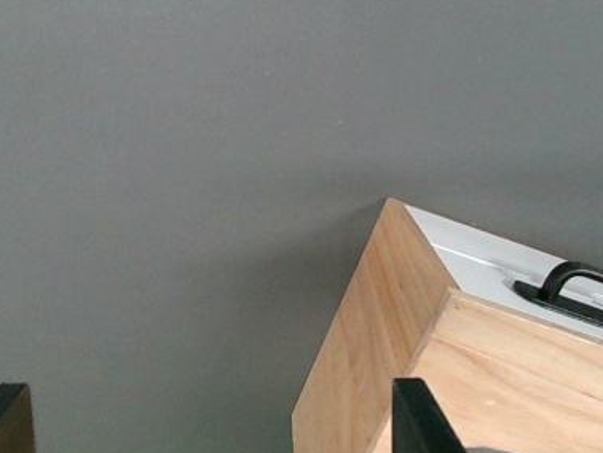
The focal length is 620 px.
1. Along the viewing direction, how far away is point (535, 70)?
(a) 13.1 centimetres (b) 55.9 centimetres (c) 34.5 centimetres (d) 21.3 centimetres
b
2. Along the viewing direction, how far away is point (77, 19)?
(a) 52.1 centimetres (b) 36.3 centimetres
a
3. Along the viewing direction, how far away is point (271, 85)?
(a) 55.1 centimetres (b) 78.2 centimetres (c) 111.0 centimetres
a
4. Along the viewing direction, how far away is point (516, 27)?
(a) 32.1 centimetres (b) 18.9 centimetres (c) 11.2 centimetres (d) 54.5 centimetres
d
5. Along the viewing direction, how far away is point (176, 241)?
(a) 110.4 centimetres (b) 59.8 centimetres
b
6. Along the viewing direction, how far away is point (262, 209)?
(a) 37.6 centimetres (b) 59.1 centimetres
b
